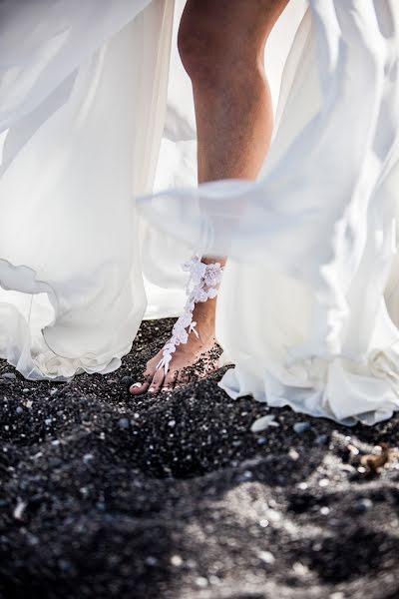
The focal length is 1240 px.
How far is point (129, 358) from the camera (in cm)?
179.6
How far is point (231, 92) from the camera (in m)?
1.642
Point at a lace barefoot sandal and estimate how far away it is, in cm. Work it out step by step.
Pixel: (195, 295)
Edge pixels: (165, 373), (211, 263)
Size in pixels = √((211 - 165)² + (373 - 263)²) = 119 px
Actual size ≈ 16.5 cm
Depth = focal length · actual size / size in pixels = 1240 · 16.5 / 119 = 171.9 cm
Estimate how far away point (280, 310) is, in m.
1.524
